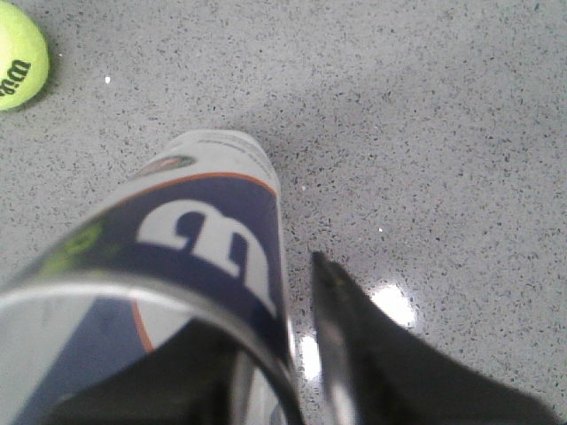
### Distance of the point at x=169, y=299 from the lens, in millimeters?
Approximately 91 mm

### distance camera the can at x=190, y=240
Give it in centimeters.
Approximately 10.5 cm

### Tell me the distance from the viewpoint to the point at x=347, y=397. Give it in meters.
Approximately 0.085 m

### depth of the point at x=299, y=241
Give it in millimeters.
Approximately 283 mm

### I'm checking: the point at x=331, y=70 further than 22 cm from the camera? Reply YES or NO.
YES

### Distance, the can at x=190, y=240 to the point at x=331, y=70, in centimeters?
Approximately 22.8 cm

